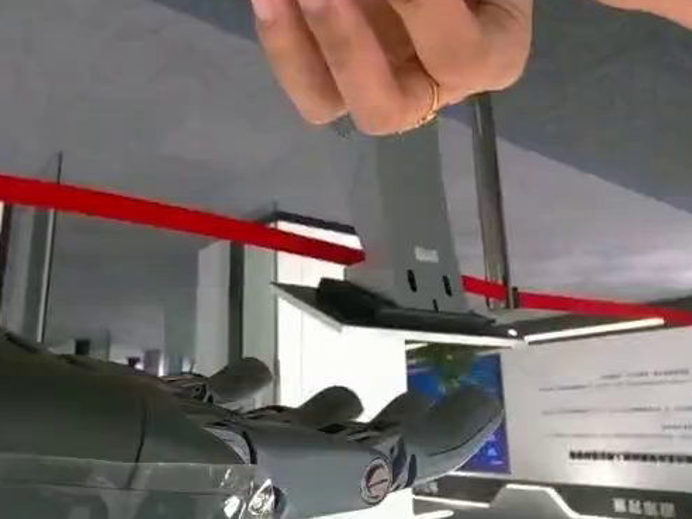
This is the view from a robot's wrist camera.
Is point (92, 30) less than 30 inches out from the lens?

nope

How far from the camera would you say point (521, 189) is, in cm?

337.4 centimetres from the camera.

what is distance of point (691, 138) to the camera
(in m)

It's roughly 2.767 metres from the lens.

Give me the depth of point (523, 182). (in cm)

Roughly 327.8 centimetres.

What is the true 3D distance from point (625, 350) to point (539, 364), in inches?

About 45.0 inches, straight-line.

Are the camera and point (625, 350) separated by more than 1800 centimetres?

nope

